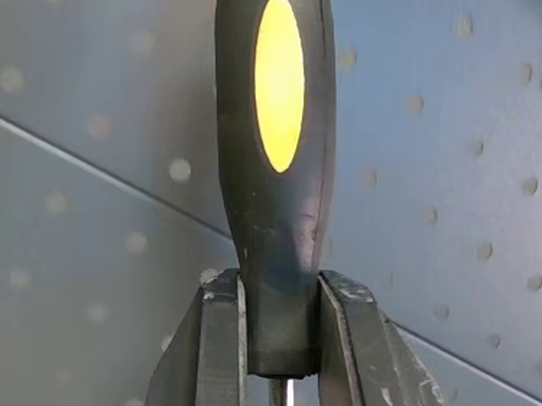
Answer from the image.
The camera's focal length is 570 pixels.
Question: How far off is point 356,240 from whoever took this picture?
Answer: 0.178 meters.

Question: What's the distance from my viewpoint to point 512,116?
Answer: Looks like 0.178 meters.

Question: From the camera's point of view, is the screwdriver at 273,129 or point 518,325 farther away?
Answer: That would be point 518,325.

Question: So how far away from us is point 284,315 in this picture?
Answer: Roughly 0.112 meters.

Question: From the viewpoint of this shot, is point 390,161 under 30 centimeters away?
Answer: Yes.

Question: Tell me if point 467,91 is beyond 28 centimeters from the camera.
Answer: No.

